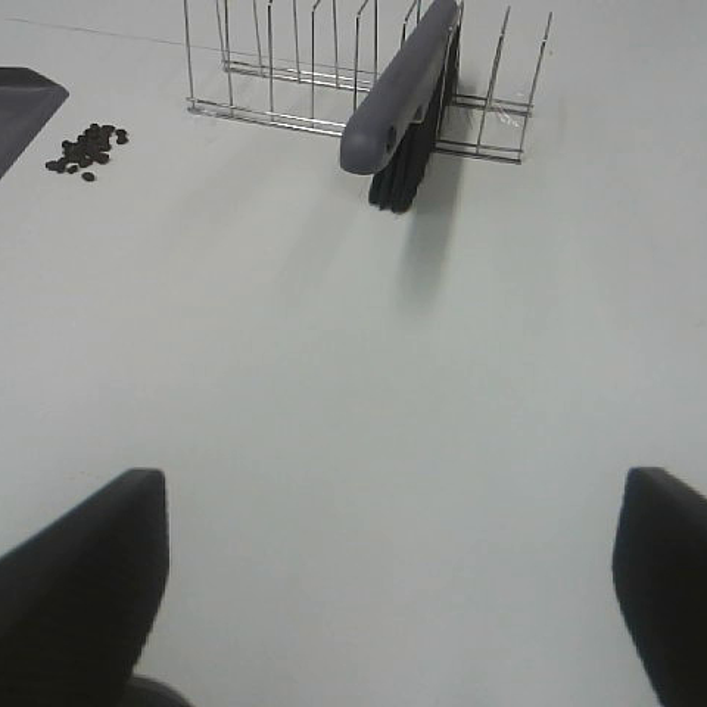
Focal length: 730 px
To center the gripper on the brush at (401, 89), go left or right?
Right.
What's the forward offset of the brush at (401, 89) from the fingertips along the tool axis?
0.376 m.
